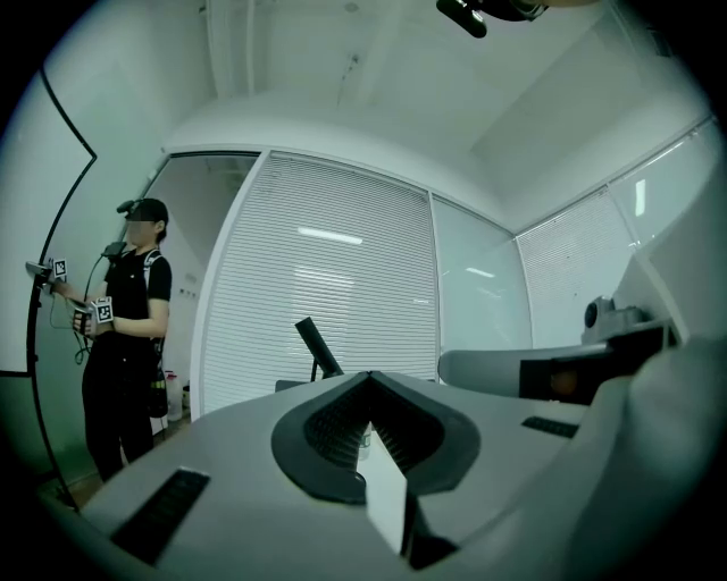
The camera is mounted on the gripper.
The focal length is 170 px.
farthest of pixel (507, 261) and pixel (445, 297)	pixel (507, 261)
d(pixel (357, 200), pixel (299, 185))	37.4 cm
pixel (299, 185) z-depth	92.2 cm
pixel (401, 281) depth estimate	96.3 cm
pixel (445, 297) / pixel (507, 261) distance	99.7 cm
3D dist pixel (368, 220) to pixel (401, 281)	42.3 cm
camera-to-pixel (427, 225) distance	114.0 cm
